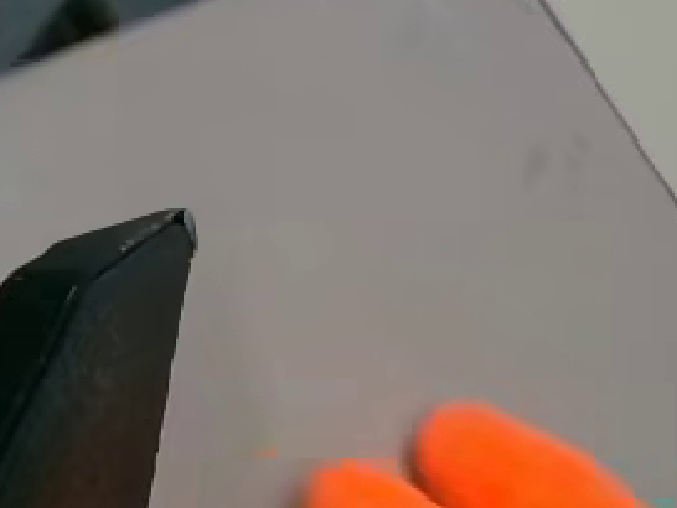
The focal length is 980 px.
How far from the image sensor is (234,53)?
0.272 metres

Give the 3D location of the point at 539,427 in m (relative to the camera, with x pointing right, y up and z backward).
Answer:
(0.052, -0.045, -0.256)

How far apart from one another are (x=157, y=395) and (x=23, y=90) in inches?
6.21

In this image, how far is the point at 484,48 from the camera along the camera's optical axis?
336 millimetres

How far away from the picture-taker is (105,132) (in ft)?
0.771

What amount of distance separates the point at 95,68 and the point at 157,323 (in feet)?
0.550

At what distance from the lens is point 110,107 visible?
0.241 m

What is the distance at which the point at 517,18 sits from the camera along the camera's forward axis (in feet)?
1.171

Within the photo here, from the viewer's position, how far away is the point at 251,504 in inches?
7.77

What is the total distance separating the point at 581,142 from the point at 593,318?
0.245ft

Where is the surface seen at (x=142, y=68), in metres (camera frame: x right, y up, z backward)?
(-0.050, 0.048, -0.253)

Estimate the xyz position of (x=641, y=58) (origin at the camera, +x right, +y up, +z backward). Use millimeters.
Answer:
(127, 83, -400)

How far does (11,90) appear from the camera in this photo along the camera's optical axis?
232mm

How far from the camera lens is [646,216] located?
34.8cm

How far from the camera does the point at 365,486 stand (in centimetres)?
20.9
